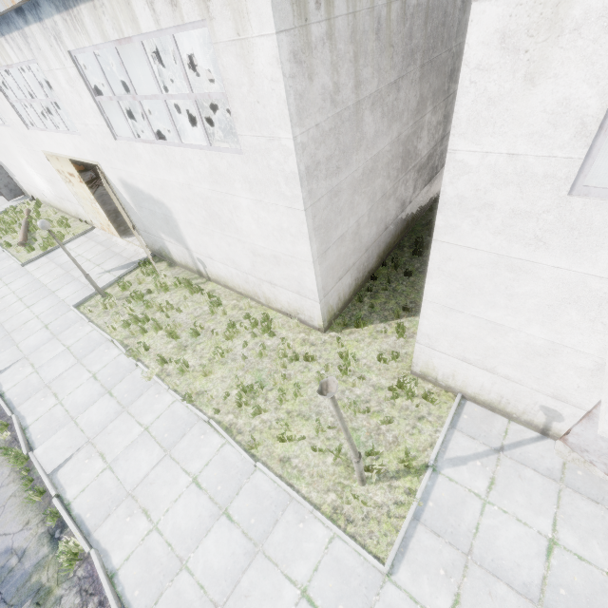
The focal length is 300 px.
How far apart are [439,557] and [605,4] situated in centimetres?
726

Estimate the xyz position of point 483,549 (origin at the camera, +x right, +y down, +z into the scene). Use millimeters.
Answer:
(3014, 4134, 5117)

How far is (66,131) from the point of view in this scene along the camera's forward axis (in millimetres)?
11008

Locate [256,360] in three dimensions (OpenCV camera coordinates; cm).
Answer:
(-136, 161, 864)

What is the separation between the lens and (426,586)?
16.1 ft

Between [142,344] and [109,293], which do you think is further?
[109,293]

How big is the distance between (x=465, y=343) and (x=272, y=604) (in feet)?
18.5

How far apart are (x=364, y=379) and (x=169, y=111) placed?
7809mm

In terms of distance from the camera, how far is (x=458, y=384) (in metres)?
6.77

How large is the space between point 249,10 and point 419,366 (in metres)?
7.25

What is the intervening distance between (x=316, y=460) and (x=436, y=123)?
440 inches

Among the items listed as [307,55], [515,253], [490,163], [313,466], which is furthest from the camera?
[313,466]

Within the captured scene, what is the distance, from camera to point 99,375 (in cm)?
912

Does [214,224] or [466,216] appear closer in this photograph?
[466,216]

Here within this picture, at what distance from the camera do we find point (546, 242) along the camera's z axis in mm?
3945

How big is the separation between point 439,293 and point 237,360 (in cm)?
572

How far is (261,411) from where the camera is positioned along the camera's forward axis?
737 cm

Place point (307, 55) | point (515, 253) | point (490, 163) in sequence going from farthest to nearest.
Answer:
point (307, 55)
point (515, 253)
point (490, 163)

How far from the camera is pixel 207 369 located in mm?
8312

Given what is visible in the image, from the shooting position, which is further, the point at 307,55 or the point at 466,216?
the point at 307,55

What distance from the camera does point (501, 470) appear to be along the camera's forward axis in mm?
5875

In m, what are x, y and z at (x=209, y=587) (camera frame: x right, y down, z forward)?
(-1.65, 4.94, 5.30)

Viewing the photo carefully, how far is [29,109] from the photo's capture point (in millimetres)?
25047
